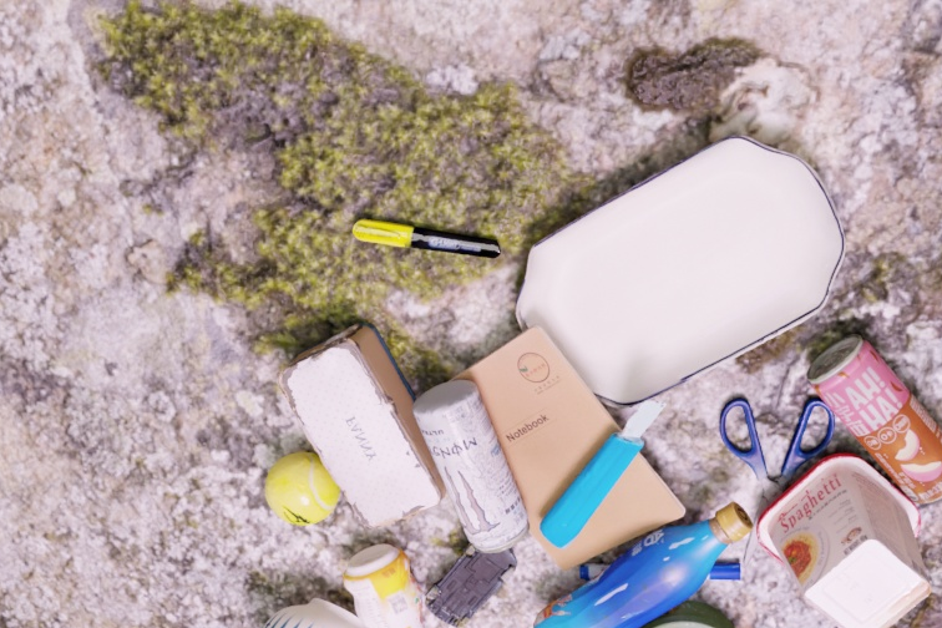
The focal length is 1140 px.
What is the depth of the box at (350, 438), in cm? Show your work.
Edges: (321, 343), (409, 516)
Physical size: about 16.9 cm
Apparent size = sqrt((409 - 321)^2 + (516 - 343)^2) = 194 px
Distance from the camera = focal length * physical size / apparent size = 1140 * 16.9 / 194 = 99.3 cm
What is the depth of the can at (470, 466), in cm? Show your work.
Edges: (438, 385), (506, 550)
Physical size: about 15.4 cm
Apparent size = sqrt((506 - 438)^2 + (550 - 385)^2) = 178 px
Distance from the camera = focal length * physical size / apparent size = 1140 * 15.4 / 178 = 98.6 cm
